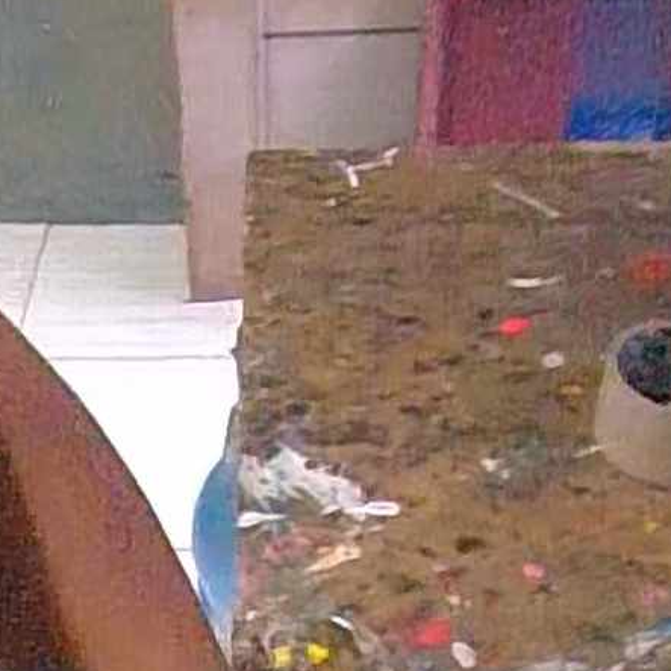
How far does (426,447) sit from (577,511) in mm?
86

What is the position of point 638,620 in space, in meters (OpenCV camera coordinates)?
(0.138, 0.129, 0.501)

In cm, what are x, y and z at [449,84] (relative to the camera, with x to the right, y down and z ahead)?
(18.7, -41.2, 188.8)

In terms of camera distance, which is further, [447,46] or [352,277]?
[447,46]

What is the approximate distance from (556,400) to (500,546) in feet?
0.400

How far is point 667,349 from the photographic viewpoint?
611mm

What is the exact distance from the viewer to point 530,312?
2.299 feet

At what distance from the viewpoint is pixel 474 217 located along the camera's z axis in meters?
0.788

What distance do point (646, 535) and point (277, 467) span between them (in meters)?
0.188

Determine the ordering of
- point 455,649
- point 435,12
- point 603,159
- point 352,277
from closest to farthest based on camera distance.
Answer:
1. point 455,649
2. point 352,277
3. point 603,159
4. point 435,12

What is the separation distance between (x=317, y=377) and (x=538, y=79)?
131.5 cm

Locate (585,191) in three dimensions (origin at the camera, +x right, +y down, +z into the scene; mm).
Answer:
(180, -103, 819)

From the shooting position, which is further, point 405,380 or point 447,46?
point 447,46

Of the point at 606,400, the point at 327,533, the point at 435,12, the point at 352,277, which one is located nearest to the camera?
the point at 327,533

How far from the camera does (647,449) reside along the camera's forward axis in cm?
58.5

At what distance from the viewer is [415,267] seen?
0.741 meters

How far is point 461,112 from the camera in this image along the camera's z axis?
1941 mm

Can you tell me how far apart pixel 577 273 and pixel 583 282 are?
0.011 meters

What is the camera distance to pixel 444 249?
2.483 ft

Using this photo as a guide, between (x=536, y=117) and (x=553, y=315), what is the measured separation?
4.226ft

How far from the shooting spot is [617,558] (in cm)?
53.4

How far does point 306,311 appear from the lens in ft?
2.291

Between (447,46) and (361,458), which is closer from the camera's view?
(361,458)
